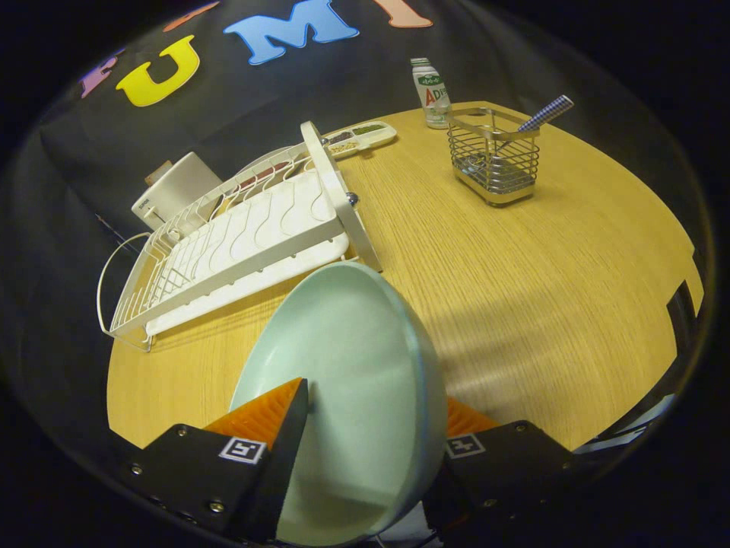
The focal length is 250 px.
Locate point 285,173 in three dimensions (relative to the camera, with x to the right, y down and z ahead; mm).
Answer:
(-141, -210, 403)

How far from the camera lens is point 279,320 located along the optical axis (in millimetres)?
178

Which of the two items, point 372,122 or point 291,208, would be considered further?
point 372,122

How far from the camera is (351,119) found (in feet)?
2.070

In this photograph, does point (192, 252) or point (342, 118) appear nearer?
point (192, 252)

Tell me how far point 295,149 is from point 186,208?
242 mm

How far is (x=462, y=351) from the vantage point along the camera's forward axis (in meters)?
0.147

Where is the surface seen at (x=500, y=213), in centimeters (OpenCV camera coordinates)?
(13.9, -7.2, 22.1)

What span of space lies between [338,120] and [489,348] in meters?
0.784

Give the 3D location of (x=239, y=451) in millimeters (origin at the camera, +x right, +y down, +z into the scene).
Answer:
(-40, 66, 52)

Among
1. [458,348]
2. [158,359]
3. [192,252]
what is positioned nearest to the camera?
[458,348]

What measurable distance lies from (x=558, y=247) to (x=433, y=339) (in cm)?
15.0

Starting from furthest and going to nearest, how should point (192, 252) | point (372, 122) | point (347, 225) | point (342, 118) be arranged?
point (342, 118) > point (372, 122) > point (192, 252) > point (347, 225)

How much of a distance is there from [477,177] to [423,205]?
7.3 cm

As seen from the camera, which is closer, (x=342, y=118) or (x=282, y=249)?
(x=282, y=249)

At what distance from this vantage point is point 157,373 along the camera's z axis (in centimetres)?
21.8

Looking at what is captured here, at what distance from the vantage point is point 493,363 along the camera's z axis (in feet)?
0.439

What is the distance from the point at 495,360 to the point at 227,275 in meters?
0.214

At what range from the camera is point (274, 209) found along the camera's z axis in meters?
0.354

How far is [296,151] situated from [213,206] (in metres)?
0.254

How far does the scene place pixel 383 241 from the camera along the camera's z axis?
0.795ft

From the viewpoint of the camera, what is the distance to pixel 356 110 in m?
0.611

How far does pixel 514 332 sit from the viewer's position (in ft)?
0.467
